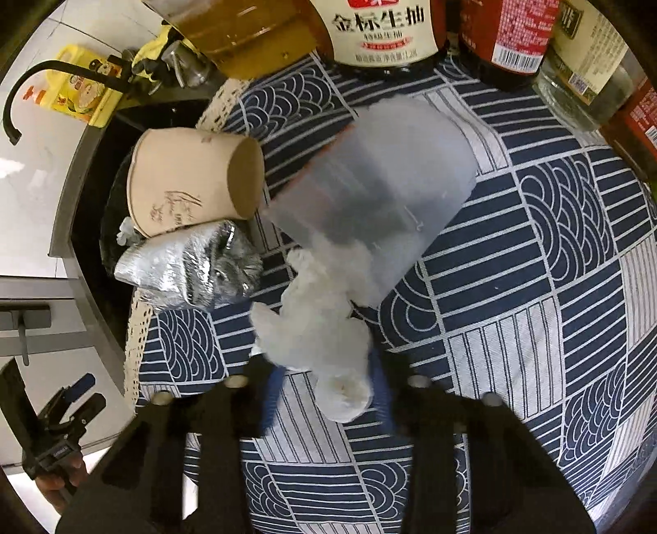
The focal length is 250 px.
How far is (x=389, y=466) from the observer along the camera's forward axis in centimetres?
12.4

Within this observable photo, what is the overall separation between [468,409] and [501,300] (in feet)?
0.239

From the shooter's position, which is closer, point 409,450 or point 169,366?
point 409,450

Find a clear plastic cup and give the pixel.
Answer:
(378, 197)

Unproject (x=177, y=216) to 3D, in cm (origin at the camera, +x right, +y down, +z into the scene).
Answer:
(-8.8, -3.3, 12.8)

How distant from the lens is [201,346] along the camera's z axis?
173mm

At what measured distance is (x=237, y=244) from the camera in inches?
5.27

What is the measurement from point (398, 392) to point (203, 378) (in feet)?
0.534

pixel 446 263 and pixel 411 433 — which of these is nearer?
pixel 411 433

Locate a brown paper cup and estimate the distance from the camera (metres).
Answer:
[189,180], 0.119 metres

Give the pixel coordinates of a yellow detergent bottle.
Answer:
(82, 90)

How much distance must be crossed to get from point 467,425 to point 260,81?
0.260 m

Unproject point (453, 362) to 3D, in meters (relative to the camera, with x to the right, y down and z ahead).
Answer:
(0.069, 0.049, 0.118)

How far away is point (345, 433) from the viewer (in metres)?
0.135

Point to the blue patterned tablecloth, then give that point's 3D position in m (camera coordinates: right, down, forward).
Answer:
(534,287), at (0.115, 0.009, 0.104)

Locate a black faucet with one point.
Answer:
[68, 67]

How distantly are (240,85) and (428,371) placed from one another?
26.5 centimetres

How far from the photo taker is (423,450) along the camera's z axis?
4.9 centimetres

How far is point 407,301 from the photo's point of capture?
128 mm

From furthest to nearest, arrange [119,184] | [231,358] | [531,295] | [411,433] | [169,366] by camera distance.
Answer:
[119,184] → [169,366] → [231,358] → [531,295] → [411,433]

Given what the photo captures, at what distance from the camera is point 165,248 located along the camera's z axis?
0.409 feet

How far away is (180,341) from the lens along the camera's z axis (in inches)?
7.13

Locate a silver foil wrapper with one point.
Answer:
(189, 267)
